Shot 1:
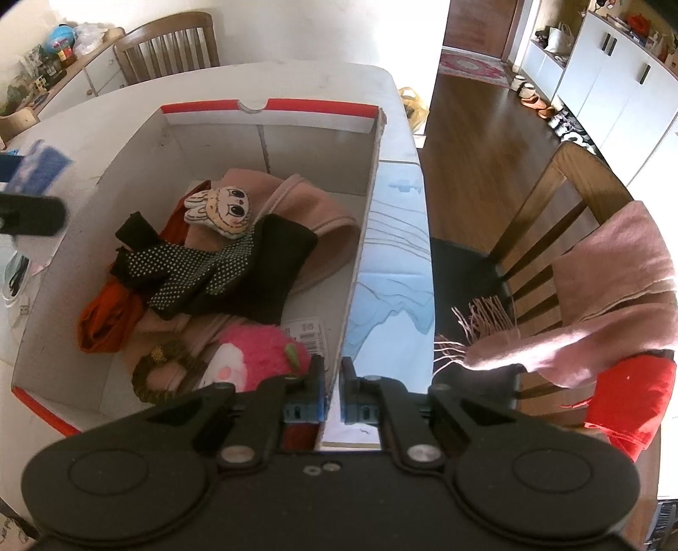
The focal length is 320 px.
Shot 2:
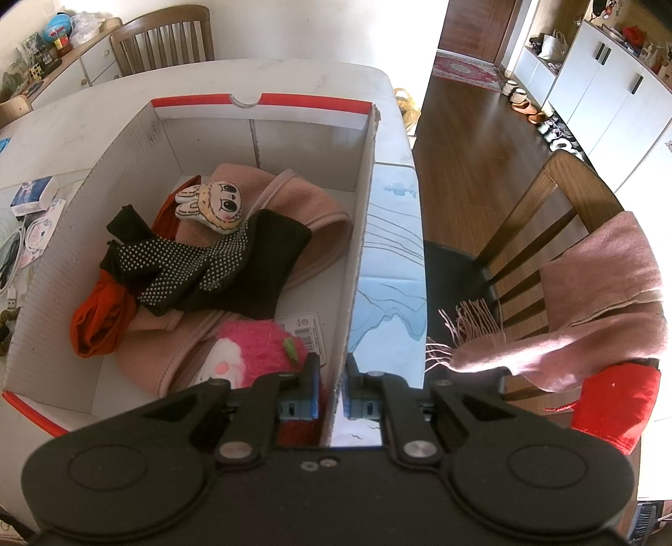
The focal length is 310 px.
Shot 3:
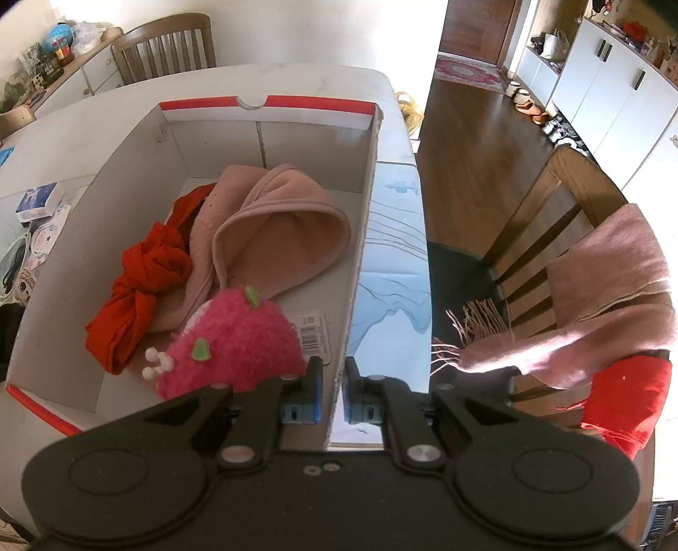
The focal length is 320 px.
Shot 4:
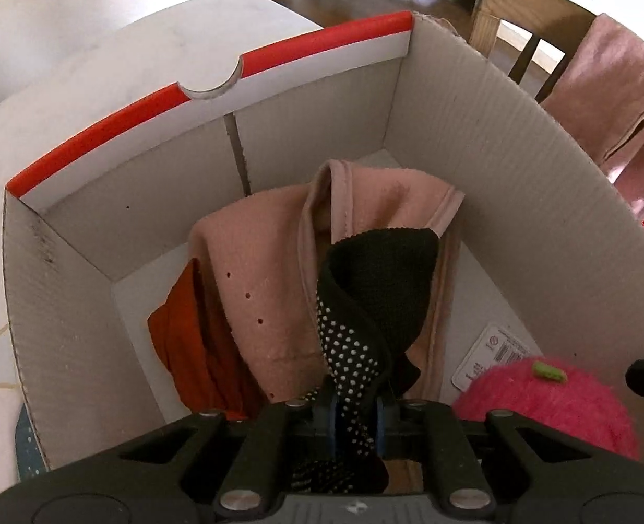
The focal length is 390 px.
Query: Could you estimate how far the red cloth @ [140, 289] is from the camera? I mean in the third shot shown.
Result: 20.3 centimetres
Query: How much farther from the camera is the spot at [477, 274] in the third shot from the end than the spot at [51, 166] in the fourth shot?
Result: 51.0 centimetres
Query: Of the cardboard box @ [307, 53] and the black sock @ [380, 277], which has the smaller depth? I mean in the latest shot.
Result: the black sock
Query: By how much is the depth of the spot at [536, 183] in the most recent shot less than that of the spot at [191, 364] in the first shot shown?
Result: 6.5 centimetres
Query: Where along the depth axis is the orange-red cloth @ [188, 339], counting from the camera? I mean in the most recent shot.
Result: 16.6 centimetres
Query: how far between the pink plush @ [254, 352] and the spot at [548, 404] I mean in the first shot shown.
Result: 103.6 centimetres
